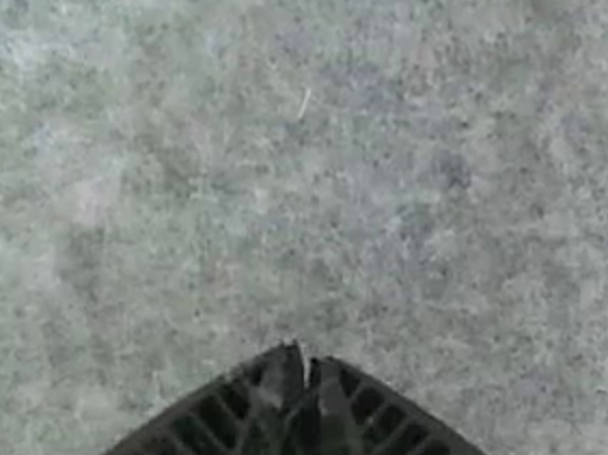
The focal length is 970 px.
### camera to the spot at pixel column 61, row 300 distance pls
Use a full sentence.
Measured from the camera, the spot at pixel column 61, row 300 is 147mm away.

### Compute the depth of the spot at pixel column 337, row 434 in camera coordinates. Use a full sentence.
From the lens, the spot at pixel column 337, row 434 is about 117mm away.

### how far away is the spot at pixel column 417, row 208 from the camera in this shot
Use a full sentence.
The distance from the camera to the spot at pixel column 417, row 208 is 158mm.

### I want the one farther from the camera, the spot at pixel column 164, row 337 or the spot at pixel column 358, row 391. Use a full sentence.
Seen from the camera, of the spot at pixel column 164, row 337 and the spot at pixel column 358, row 391 the further one is the spot at pixel column 164, row 337.

